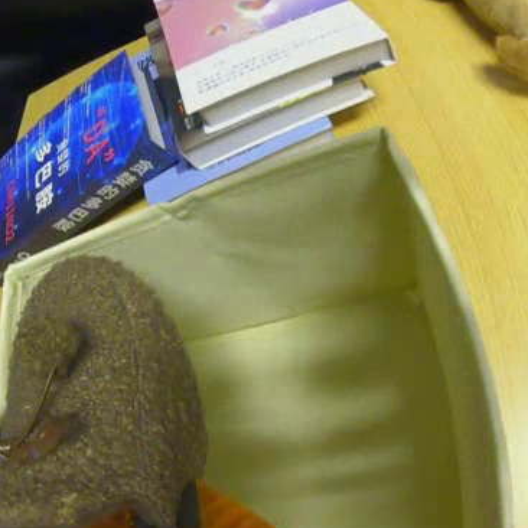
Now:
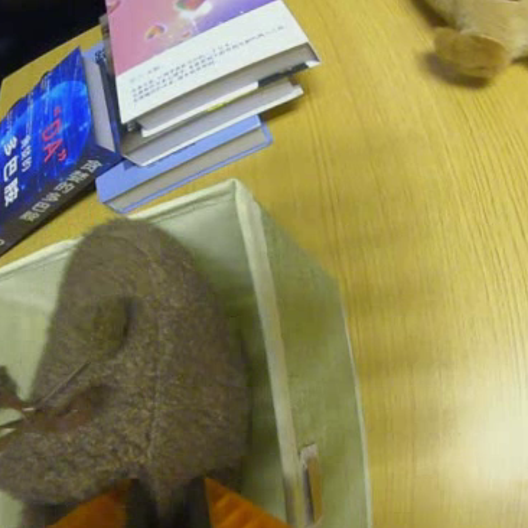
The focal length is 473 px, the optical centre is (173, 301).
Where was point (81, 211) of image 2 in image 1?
[122, 220]
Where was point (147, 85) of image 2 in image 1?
[215, 77]
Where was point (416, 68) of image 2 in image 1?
[476, 79]
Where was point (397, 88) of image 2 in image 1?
[460, 97]
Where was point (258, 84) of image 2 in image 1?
[332, 81]
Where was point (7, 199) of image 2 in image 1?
[39, 206]
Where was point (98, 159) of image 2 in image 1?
[151, 159]
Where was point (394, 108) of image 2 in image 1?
[460, 117]
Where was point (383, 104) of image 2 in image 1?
[448, 113]
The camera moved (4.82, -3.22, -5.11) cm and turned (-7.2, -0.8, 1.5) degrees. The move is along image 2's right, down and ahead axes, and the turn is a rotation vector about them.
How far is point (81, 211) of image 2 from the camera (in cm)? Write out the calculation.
Same point in image 1: (122, 220)
Lens distortion: too large to triangulate
Depth by eye ≈ 46.3 cm
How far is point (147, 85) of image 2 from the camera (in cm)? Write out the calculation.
Same point in image 1: (215, 77)
Lens distortion: too large to triangulate
Depth by eye ≈ 33.2 cm
